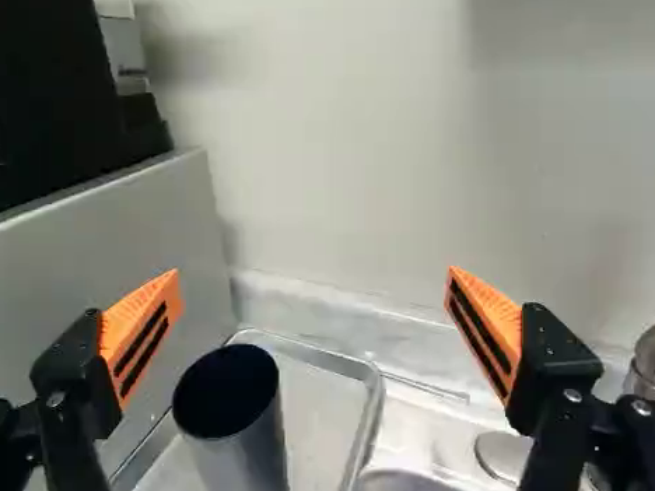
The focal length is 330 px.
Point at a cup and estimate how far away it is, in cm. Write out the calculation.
Position in the image: (248, 455)
Edges: (185, 440), (284, 431)
Span in pixels = sqrt((284 - 185)^2 + (440 - 431)^2) = 99 px
True span ≈ 8.0 cm
Distance from the camera = focal length * true span / span in pixels = 330 * 8.0 / 99 = 26.7 cm
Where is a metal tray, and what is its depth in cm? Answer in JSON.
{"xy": [371, 413], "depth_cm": 40.7}
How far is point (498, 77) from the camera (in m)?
0.334
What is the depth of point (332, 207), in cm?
46.3
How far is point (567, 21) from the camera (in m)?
0.297
